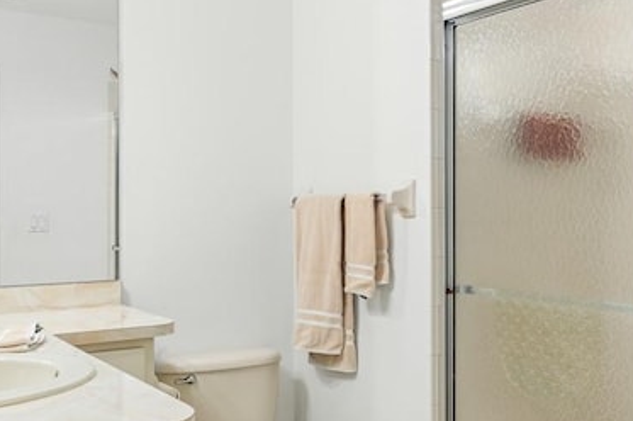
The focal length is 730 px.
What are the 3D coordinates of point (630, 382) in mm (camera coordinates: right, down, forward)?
(763, 420, 1699)

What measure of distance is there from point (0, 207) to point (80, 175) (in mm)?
261

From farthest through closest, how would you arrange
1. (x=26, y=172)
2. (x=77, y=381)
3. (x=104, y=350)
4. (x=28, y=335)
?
1. (x=26, y=172)
2. (x=104, y=350)
3. (x=28, y=335)
4. (x=77, y=381)

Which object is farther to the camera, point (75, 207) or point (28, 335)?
point (75, 207)

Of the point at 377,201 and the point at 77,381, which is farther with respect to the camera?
the point at 377,201

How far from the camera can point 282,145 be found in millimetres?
2925

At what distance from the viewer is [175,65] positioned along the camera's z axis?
2.70m

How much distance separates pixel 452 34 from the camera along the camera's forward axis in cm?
228

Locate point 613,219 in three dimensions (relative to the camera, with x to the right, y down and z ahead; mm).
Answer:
(738, 23, 1743)

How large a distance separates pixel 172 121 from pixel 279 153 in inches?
17.4

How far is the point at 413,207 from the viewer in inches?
92.2

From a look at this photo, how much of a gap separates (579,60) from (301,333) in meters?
1.37

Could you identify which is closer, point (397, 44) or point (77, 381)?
point (77, 381)

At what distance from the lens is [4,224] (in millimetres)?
2422

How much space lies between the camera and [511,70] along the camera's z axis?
208 centimetres

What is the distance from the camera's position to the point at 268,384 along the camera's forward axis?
8.54 ft

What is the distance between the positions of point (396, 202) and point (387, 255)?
0.18 m

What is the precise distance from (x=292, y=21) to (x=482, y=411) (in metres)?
1.69

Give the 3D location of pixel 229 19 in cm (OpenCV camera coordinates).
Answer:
(-32, -72, 281)

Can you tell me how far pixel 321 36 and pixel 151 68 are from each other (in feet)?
2.07

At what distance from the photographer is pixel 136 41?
2.64 meters

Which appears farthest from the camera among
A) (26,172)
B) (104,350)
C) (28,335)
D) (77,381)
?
(26,172)

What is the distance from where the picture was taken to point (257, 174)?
287 centimetres
